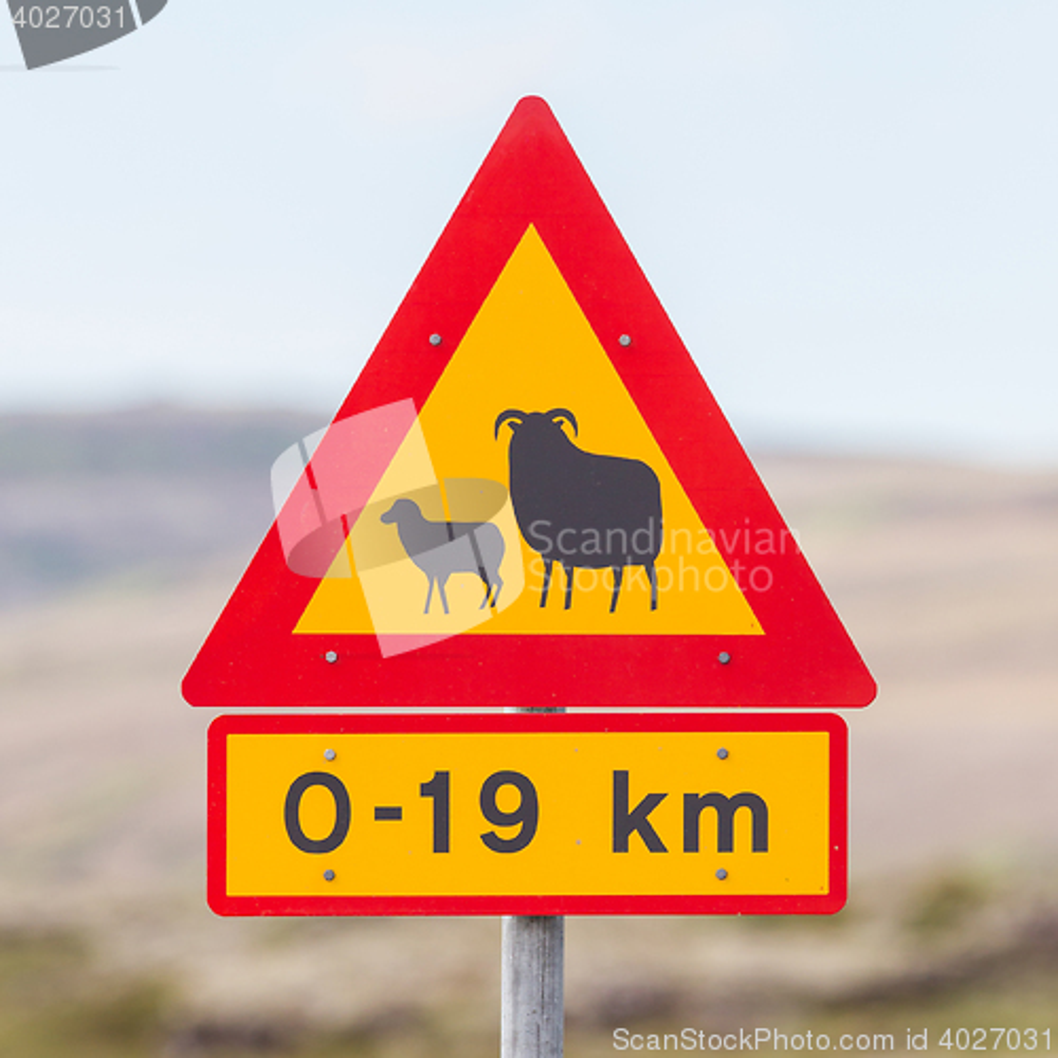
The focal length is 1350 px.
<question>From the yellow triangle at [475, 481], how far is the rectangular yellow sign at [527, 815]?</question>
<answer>1.1 feet or so.</answer>
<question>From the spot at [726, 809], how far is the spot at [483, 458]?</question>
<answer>1.4 feet or so.</answer>
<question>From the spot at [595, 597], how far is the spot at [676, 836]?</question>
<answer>0.8 feet or so.</answer>
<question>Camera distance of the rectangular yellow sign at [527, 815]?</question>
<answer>4.4 feet from the camera.</answer>
